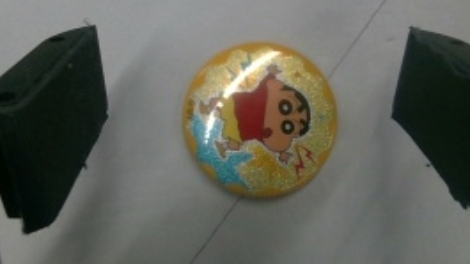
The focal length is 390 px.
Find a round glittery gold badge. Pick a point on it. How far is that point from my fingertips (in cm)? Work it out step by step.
Where the fingertips would meet: pixel (242, 70), depth ~ 10.8 cm
Round glittery gold badge: pixel (259, 117), depth ~ 10.8 cm
Ahead = object depth - fingertip depth = 10.8 - 10.8 = 0.0 cm
Right of the fingertips ~ 0.5 cm
Down from the fingertips ~ 1.3 cm
Total distance = sqrt(ahead**2 + right**2 + down**2) = sqrt(0.0**2 + 0.5**2 + 1.3**2) = 1.4 cm
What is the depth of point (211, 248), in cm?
10.8
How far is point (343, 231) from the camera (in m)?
0.109
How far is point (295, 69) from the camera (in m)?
0.110
